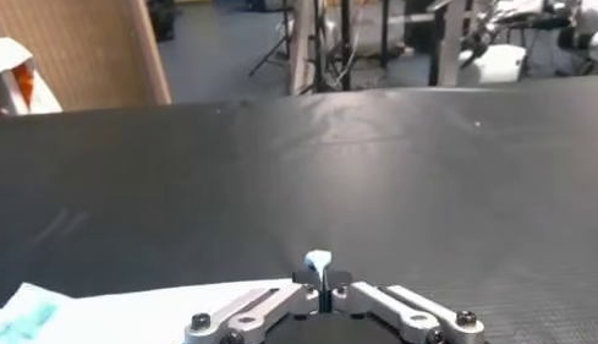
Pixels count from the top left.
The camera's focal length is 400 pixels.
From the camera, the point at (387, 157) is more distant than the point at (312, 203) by 5.0cm.
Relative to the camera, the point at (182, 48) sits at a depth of 432.0cm.
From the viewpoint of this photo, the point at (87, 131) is 45.4cm away.
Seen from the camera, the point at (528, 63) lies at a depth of 280.4cm.
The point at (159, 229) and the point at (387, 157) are 19.7cm apart.
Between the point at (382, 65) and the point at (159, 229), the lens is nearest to the point at (159, 229).
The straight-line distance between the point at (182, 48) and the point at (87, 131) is 419.1cm.
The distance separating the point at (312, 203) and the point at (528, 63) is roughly 307.1cm.
